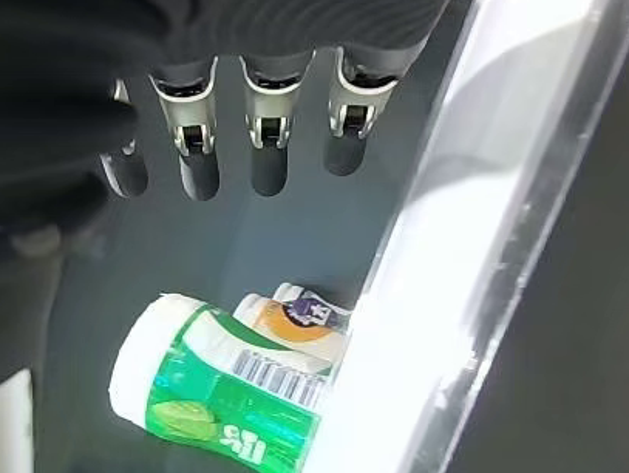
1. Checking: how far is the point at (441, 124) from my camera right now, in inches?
4.7 in
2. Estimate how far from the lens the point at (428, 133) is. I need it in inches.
4.8 in
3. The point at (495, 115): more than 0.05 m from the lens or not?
yes
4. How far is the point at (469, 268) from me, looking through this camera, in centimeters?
11.6 cm
